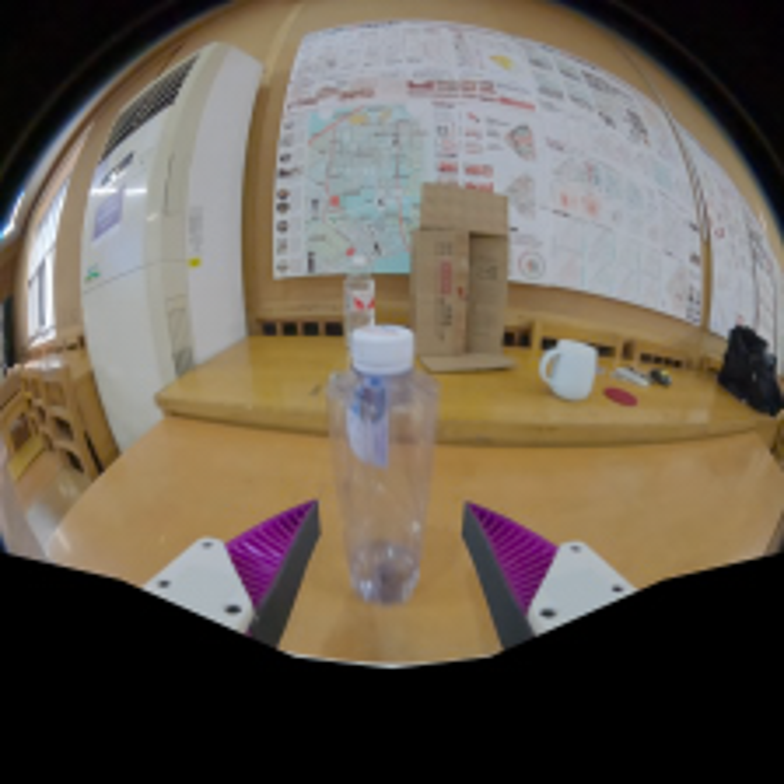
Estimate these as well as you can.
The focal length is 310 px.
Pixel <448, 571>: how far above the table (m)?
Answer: Roughly 0.000 m
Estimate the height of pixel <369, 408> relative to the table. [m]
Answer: Roughly 0.198 m
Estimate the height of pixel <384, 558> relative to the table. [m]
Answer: Roughly 0.082 m
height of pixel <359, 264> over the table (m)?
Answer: Roughly 0.262 m
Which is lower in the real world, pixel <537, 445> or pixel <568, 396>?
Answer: Pixel <537, 445>
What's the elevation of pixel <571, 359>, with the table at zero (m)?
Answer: Roughly 0.129 m
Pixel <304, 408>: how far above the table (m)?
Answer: Roughly 0.047 m
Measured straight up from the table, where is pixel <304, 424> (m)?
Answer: Roughly 0.021 m
